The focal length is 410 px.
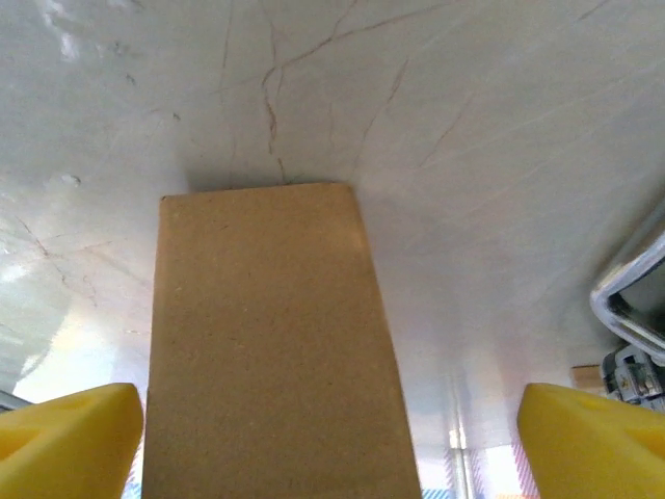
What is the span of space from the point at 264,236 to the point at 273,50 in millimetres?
41

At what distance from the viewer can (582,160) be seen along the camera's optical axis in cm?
10.3

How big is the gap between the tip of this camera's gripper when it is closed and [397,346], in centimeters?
15.4

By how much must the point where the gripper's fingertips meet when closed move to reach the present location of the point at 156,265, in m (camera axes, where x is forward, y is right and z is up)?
(0.002, -0.040, 0.032)

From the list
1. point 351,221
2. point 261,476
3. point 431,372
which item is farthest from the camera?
point 431,372

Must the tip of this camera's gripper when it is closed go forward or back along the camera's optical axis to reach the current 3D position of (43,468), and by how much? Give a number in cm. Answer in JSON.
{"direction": "back", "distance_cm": 2.9}

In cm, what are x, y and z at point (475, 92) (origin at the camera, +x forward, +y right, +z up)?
(8.6, 3.1, 3.4)

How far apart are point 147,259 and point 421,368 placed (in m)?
0.202

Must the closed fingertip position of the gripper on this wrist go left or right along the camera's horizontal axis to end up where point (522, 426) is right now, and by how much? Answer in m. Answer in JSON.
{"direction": "right", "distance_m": 0.044}

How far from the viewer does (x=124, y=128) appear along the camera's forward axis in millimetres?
96

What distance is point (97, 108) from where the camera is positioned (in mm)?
91

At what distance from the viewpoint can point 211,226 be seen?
0.100m

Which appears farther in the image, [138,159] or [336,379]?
[138,159]

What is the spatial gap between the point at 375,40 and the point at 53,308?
0.201m

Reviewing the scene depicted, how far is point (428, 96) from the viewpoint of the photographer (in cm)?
8.7

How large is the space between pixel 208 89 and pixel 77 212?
0.071m

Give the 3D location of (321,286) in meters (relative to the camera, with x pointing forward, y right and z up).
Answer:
(0.092, -0.001, -0.008)

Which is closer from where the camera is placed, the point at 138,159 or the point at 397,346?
the point at 138,159

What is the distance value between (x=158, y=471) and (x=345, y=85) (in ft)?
0.271

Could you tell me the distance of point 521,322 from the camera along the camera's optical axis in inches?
8.00

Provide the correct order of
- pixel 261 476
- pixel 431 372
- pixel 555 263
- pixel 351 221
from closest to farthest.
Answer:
pixel 261 476 → pixel 351 221 → pixel 555 263 → pixel 431 372

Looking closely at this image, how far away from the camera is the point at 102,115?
0.093 meters

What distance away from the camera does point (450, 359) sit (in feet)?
0.853

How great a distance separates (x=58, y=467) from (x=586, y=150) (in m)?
0.128

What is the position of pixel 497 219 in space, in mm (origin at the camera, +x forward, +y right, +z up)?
(126, 53, 10)

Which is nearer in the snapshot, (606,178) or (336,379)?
(336,379)

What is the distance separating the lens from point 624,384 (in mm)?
194
